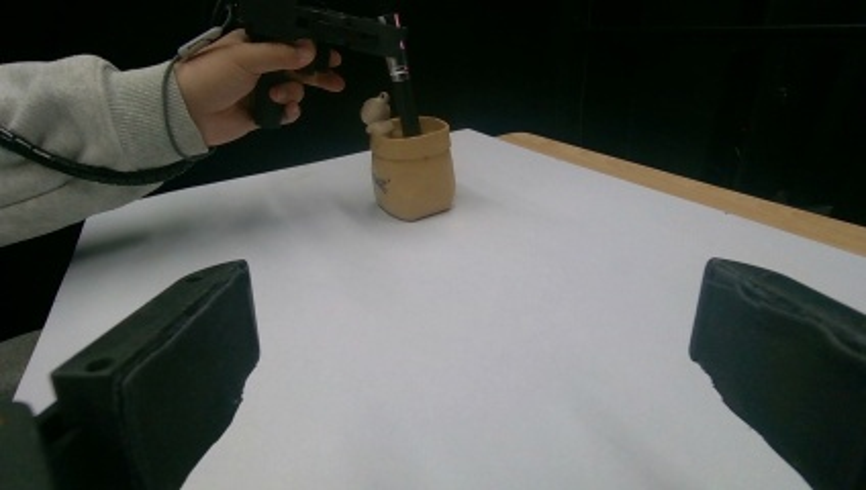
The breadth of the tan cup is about 7.2 centimetres.
